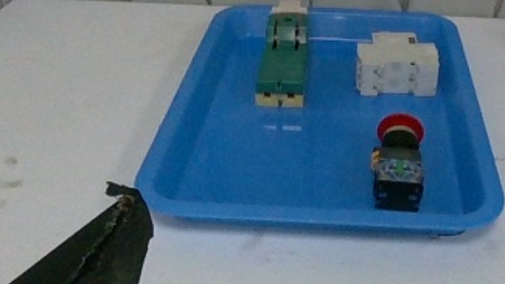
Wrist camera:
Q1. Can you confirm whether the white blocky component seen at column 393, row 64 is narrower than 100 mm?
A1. Yes.

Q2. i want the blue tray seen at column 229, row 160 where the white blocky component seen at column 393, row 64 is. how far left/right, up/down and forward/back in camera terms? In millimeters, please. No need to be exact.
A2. 142 to the right, 80 up, 70 forward

